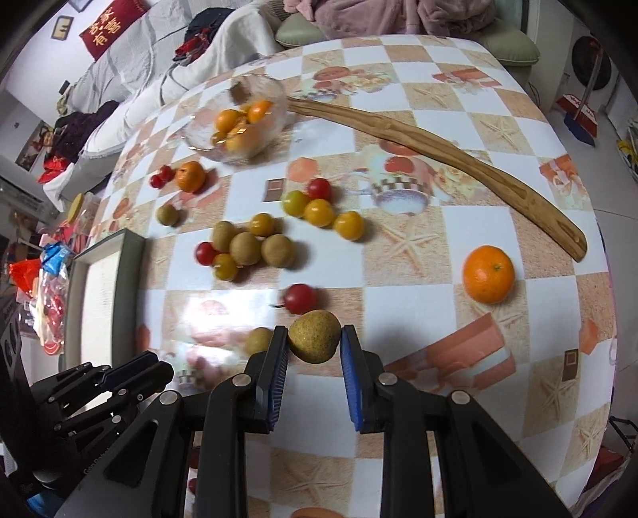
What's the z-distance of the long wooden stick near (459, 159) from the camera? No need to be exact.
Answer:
17 centimetres
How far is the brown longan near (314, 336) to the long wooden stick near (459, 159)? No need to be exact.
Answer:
18 centimetres
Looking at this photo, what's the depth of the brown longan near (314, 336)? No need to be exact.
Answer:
11 centimetres
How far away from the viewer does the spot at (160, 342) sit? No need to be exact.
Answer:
21 centimetres
